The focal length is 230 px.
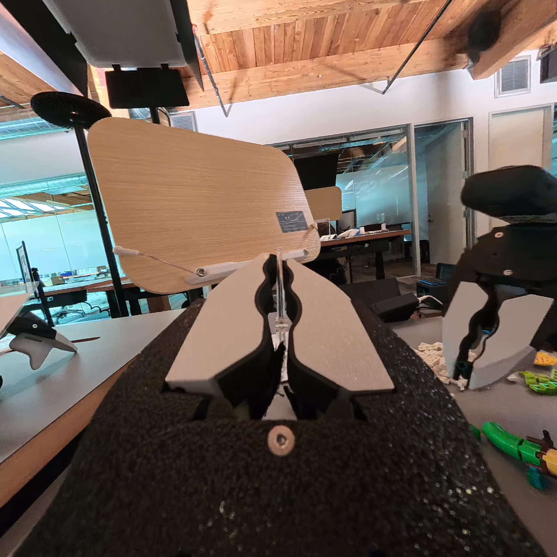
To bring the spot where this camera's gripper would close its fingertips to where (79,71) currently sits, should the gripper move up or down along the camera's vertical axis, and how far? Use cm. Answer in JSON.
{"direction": "up", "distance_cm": 40.4}

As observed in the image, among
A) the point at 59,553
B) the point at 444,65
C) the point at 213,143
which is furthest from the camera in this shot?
the point at 444,65

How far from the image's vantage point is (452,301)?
23.0 centimetres

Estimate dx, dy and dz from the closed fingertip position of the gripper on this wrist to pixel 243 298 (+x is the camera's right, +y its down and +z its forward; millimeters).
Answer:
(-15, 18, -48)

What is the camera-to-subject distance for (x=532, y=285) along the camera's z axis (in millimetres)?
191

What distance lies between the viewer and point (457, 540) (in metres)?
0.038

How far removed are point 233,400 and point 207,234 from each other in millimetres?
288

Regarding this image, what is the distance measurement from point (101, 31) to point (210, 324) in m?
0.677

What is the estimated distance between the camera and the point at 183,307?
2.147 metres

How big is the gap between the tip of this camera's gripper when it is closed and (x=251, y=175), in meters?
0.314

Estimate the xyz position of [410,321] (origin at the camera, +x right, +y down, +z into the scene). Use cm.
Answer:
(26.6, 8.5, 46.9)

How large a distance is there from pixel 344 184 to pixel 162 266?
4.044 meters

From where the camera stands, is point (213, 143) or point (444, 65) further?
point (444, 65)

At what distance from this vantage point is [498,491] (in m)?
0.046

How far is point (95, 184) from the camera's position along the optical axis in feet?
5.165

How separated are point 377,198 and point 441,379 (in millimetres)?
4158

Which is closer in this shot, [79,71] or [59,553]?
[59,553]

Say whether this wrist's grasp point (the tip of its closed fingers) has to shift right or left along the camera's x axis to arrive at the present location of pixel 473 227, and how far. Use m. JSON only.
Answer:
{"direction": "right", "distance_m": 3.246}

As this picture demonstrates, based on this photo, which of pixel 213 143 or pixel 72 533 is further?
pixel 213 143

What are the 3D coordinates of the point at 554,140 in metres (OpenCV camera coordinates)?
(4.554, -2.274, 3.852)

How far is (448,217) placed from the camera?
433.0 cm

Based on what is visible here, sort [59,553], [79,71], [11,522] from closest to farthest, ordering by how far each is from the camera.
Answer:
[59,553]
[11,522]
[79,71]

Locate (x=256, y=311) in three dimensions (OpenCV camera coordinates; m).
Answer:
(-0.008, 0.013, 0.088)

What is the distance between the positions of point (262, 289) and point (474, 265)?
23.5 centimetres

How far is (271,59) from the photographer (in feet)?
10.852

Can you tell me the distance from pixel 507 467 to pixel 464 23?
5260 mm

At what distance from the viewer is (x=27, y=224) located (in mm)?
3824
